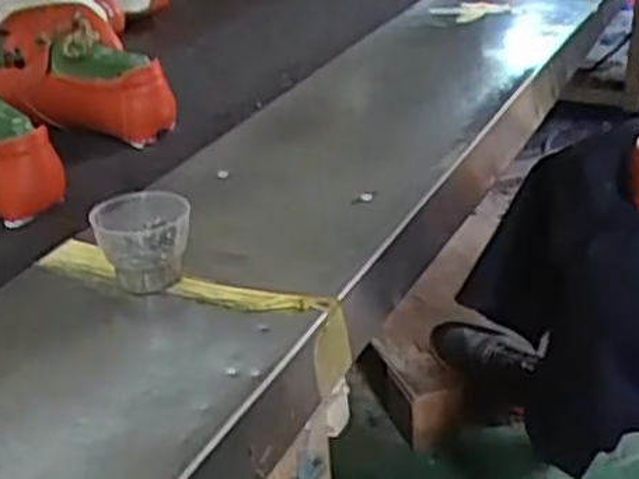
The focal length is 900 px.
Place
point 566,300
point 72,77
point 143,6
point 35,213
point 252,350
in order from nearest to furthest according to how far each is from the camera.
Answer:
point 252,350 < point 35,213 < point 72,77 < point 566,300 < point 143,6

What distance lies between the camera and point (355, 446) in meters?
1.42

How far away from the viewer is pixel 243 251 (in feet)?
2.60

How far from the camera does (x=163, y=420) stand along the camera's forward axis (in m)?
0.47

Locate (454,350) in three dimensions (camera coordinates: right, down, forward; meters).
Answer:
(0.211, 0.174, 1.412)

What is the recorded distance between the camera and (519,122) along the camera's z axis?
87.4 cm

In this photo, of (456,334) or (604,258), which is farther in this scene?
(456,334)

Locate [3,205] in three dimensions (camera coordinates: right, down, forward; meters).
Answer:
(-0.279, -0.030, 0.783)

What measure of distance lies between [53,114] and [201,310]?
0.50 m

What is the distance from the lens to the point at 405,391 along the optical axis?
1472mm

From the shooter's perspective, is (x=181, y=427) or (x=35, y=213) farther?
(x=35, y=213)

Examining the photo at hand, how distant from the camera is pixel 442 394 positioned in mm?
1399

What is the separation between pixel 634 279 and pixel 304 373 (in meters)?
0.55

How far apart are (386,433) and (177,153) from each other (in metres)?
0.72

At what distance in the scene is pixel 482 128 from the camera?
31.55 inches

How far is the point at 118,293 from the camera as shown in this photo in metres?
0.58

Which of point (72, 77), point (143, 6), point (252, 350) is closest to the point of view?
point (252, 350)

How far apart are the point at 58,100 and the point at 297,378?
0.56m

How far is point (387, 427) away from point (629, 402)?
0.55m

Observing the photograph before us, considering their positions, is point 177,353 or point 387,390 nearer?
point 177,353

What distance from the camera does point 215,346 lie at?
0.52 meters

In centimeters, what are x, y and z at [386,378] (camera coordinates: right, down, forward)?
(11.1, 23.3, 150.1)

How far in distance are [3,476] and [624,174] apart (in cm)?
82.2
